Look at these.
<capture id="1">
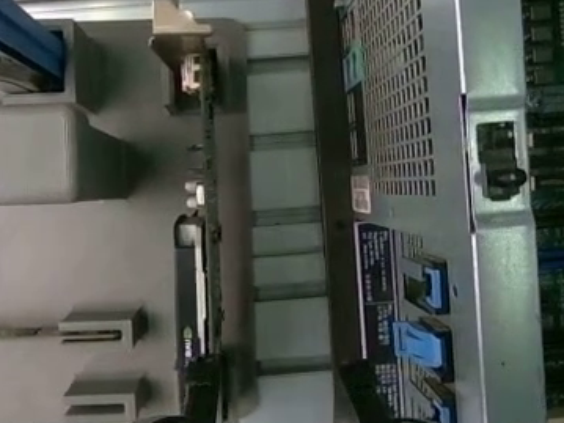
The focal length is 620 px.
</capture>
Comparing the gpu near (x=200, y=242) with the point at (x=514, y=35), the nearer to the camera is the point at (x=514, y=35).
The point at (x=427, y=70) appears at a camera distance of 18.3 cm.
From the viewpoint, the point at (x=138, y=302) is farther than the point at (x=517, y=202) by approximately 15.5 cm.
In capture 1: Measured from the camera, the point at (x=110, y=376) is 31.5 cm away.
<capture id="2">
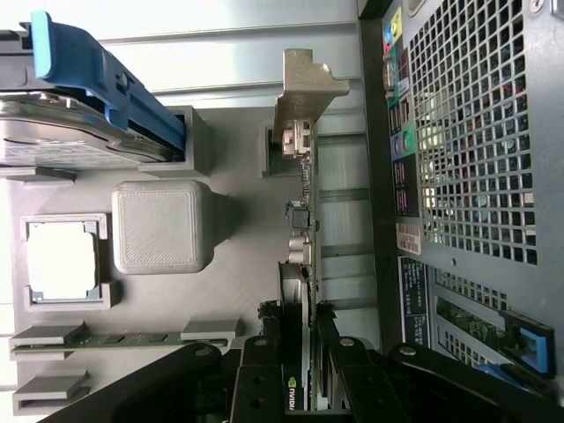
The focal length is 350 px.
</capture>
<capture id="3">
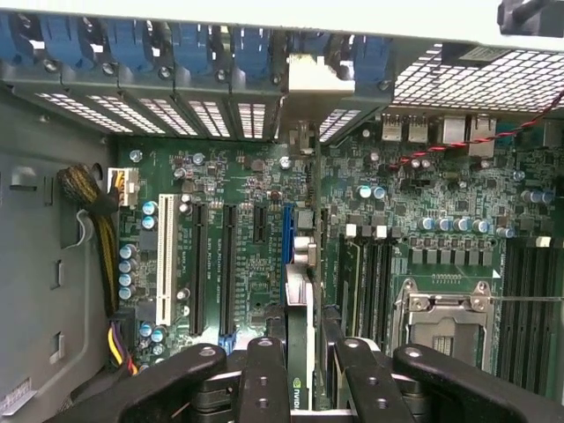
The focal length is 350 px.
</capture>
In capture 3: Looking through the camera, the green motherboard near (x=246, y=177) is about 23.6 cm away.
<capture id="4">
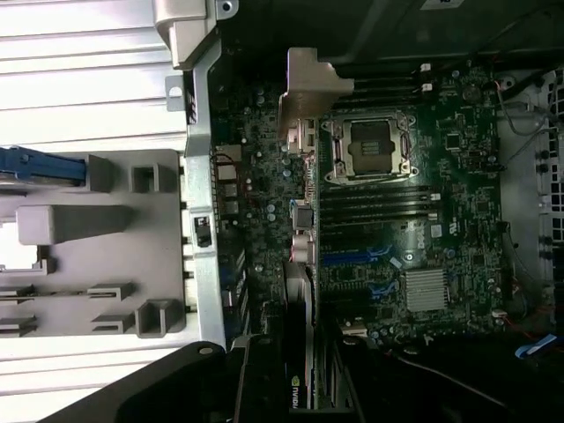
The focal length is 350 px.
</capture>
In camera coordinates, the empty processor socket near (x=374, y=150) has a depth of 37.0 cm.
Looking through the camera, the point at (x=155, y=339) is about 39.9 cm away.
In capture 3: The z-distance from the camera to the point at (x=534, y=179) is 25.0 cm.
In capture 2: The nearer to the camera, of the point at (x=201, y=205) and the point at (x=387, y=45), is the point at (x=201, y=205).
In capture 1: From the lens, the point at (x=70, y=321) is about 29.2 cm away.
